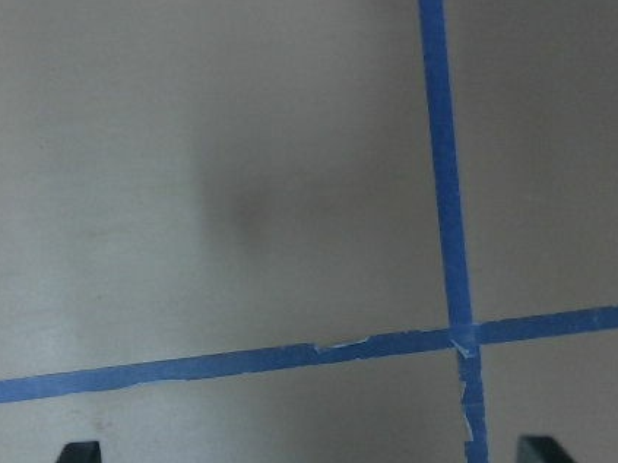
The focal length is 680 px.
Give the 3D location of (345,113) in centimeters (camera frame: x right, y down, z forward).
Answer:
(1.5, -4.9, 27.9)

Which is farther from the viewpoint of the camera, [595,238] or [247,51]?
[595,238]

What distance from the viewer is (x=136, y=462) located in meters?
0.292

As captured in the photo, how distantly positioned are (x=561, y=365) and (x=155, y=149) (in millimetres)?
195

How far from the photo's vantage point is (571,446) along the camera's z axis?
0.307 metres

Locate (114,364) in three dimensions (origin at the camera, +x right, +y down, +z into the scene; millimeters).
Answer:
(-83, 57, 285)

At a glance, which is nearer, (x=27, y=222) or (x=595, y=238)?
(x=27, y=222)

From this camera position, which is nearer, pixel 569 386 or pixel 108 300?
pixel 108 300

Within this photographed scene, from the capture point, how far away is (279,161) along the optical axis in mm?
279

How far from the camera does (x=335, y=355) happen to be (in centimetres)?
29.3

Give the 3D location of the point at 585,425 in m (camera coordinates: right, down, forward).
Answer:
(0.119, 0.084, 0.306)

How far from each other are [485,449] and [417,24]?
0.183 meters

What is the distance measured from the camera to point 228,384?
0.954ft

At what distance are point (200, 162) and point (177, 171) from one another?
10mm

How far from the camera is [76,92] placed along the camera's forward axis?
0.881 ft

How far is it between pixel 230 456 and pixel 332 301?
8.1 centimetres

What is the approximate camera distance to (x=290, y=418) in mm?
295

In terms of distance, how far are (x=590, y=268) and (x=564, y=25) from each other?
0.331 feet

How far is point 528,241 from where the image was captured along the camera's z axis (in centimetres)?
29.2

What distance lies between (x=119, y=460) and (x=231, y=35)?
18.7 centimetres

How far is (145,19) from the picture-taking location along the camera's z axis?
267mm
